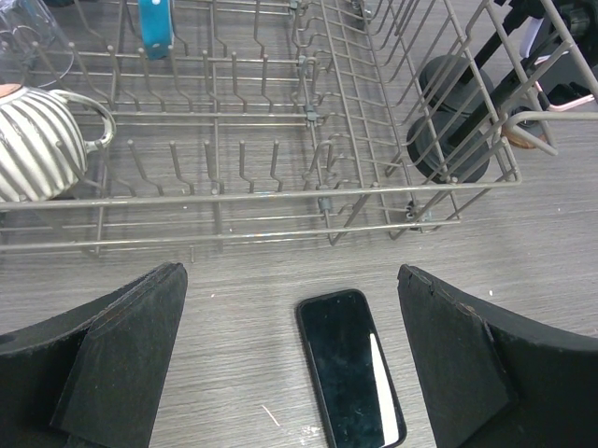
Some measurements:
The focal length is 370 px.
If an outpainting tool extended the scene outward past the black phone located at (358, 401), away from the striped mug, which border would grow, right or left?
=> Right
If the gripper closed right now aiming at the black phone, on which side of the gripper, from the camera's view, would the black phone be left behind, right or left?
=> Right
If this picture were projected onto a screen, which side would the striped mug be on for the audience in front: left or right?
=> Left
